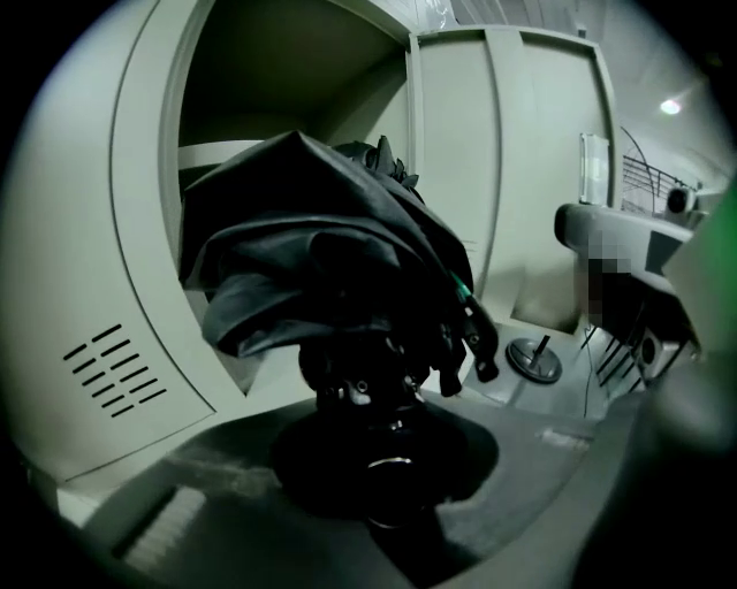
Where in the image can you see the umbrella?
(328,258)

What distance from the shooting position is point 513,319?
0.636ft
